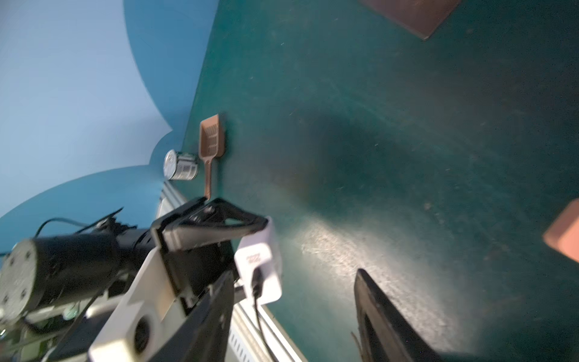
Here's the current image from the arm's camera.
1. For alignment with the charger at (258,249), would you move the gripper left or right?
left
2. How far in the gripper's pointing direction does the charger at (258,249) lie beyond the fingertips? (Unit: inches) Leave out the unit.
2
